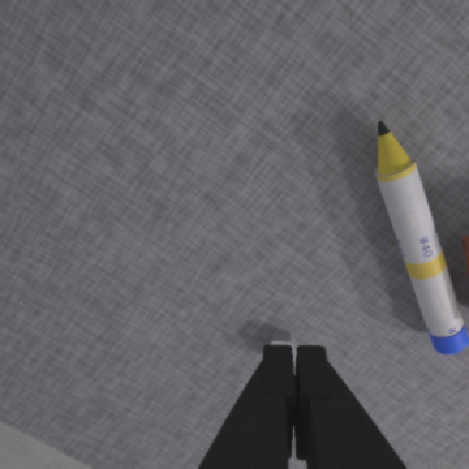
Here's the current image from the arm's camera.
Relative to my fingers, the marker is on my right.
Counting only the direction the gripper points, the marker is ahead of the jaw tips by 110 mm.
From the fingertips, the distance to point (134, 297) comes to 158 mm.
